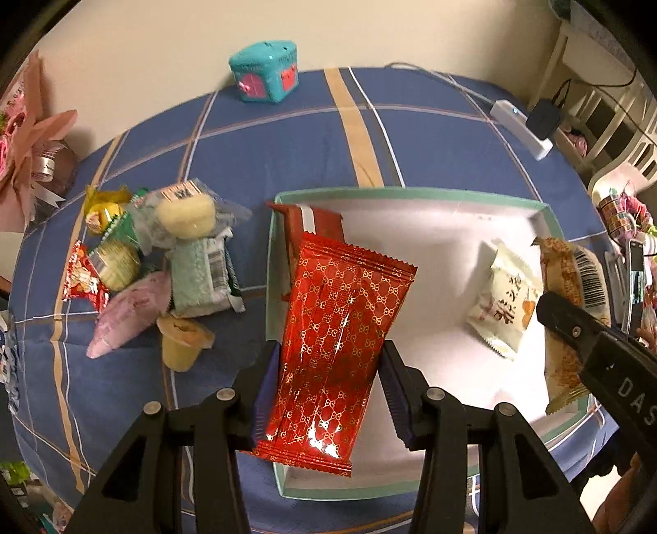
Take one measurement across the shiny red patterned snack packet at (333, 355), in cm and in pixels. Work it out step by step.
True size ≈ 4.4 cm
Opposite edges: (282, 339), (375, 369)
Size in pixels = √((375 − 282)² + (369 − 339)²) = 98 px
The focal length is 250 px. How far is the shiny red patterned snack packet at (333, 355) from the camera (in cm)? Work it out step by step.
Depth = focal length × true size / size in pixels = 250 × 4.4 / 98 = 11.2 cm
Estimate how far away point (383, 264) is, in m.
0.118
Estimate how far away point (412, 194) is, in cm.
19.9
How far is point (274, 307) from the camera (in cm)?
17.2
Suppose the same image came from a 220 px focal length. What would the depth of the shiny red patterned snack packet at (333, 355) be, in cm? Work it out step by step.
Depth = focal length × true size / size in pixels = 220 × 4.4 / 98 = 9.9 cm
